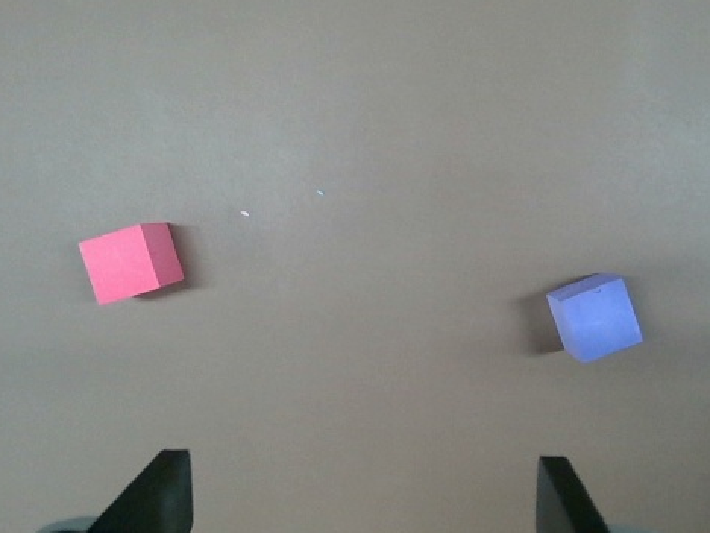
Input: In this image, is the purple block at (590, 309) less than 30 inches from the tips of the fingers? Return a boolean.
Output: true
Input: Project the fingertip-to-pink block at (129, 263) vector onto the approach axis: how long is it? Reply in plain English.
Output: 14.2 inches forward.
Input: the move, not forward, that aims the claw at the pink block at (129, 263)? Reply in plain English.
Output: Shift it 9.2 inches to the left and 1.2 inches up.
